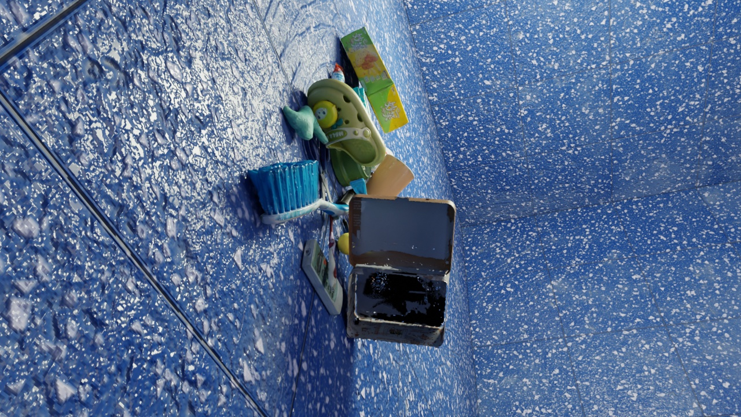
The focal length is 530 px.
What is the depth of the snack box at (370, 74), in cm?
128.4
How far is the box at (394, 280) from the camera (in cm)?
91.8
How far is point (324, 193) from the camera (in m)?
0.942
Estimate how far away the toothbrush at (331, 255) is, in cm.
87.6
